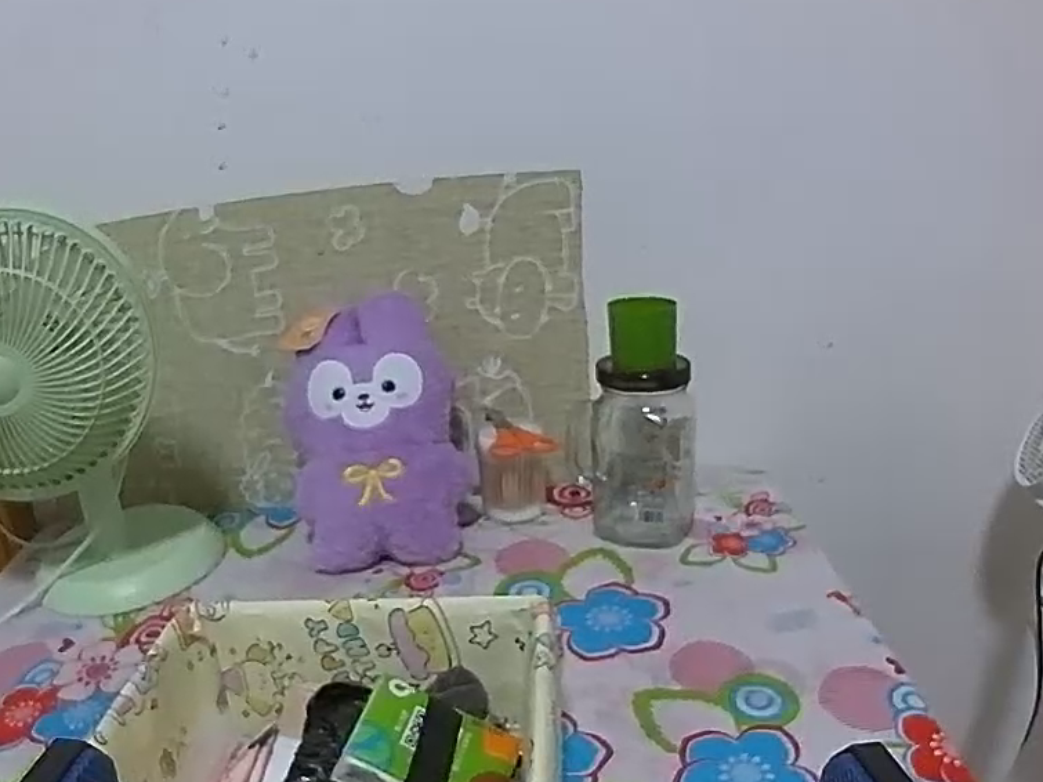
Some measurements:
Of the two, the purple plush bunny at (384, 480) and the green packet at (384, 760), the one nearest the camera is the green packet.
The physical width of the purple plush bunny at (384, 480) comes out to 12.6 cm.
